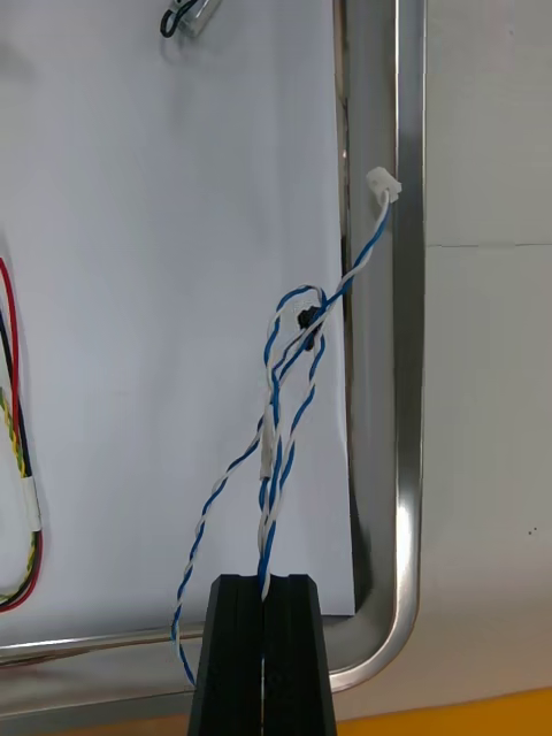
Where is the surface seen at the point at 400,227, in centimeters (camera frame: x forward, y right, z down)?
(15.9, 4.7, -4.9)

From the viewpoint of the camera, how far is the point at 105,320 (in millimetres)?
181

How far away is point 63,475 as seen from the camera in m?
0.190

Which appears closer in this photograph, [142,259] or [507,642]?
[142,259]

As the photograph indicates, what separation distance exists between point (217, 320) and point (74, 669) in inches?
6.33

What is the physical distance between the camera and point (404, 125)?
0.153m

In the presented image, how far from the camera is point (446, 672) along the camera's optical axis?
0.234 m

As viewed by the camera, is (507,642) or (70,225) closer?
(70,225)

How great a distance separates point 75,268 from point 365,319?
4.60 inches

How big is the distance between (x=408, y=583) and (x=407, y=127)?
0.571ft

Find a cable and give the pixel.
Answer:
(277, 461)

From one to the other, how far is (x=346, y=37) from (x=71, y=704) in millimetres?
281

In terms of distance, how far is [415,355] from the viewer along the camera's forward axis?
168 mm

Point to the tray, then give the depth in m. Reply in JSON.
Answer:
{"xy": [409, 345], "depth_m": 0.167}

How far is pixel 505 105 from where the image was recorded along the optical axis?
0.187m

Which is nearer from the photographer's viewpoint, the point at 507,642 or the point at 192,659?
the point at 192,659

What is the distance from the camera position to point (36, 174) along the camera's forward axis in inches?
6.67

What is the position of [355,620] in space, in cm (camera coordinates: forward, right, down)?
(20.4, 4.1, 11.5)

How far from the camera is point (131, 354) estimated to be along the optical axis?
0.185 metres
